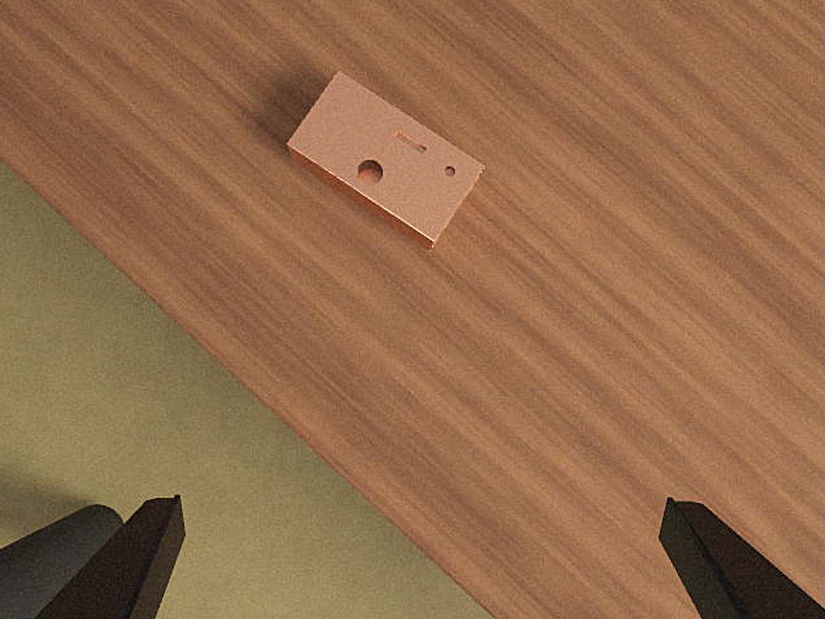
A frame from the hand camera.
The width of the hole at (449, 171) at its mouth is 0.6 cm.
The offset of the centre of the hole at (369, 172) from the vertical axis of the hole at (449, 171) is 4.4 cm.
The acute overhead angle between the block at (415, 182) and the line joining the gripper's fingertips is 34°.
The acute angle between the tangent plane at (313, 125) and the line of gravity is 90°.
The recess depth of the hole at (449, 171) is 0.5 cm.
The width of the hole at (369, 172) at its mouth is 1.4 cm.
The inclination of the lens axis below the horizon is 85°.
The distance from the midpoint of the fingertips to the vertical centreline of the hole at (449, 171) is 13.2 cm.
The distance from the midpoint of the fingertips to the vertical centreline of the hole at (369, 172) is 12.8 cm.
